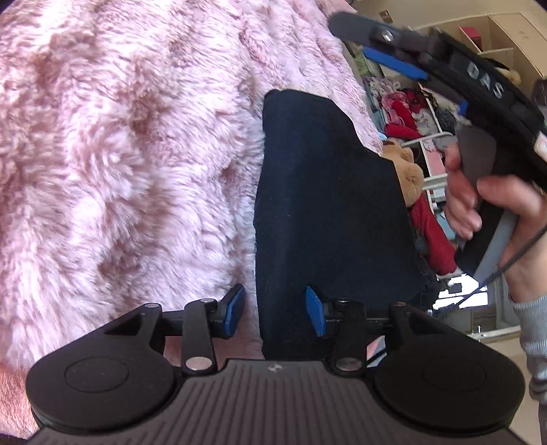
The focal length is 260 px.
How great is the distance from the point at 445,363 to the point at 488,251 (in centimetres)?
12.2

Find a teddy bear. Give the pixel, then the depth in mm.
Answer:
(410, 175), 518 mm

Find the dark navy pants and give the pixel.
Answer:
(328, 205)

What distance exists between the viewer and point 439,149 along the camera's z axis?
1.525 m

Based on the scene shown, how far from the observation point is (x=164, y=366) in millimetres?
56

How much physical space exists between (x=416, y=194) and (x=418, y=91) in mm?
1846

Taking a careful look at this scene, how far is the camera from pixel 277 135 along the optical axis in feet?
0.627

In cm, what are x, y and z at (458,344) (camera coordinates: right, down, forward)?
(5.7, 3.6, 5.8)

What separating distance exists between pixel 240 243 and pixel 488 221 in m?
0.174

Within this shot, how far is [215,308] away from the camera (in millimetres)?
106

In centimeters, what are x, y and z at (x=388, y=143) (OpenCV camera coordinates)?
(30.6, -22.9, 60.9)

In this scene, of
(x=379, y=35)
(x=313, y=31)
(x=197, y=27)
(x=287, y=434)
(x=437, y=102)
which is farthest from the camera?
(x=437, y=102)

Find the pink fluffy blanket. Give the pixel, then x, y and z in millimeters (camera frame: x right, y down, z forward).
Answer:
(120, 154), at (-81, -39, 112)

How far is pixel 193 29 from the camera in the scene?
146 millimetres

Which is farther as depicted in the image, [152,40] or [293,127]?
[293,127]

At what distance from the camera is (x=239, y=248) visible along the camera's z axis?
0.593 feet

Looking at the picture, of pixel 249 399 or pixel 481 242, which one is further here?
pixel 481 242

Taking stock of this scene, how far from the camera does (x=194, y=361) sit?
0.062 meters

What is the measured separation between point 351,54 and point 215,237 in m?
1.417

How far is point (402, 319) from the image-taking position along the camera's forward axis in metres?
0.080
